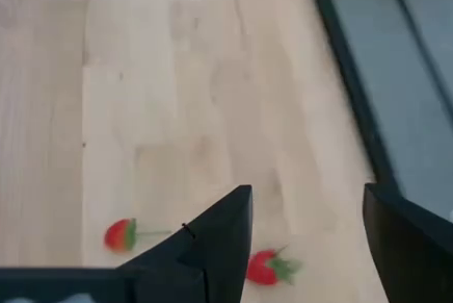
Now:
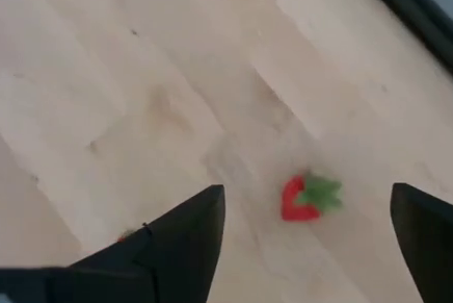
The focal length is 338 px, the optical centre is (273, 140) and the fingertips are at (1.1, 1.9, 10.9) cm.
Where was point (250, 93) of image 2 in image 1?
[265, 182]
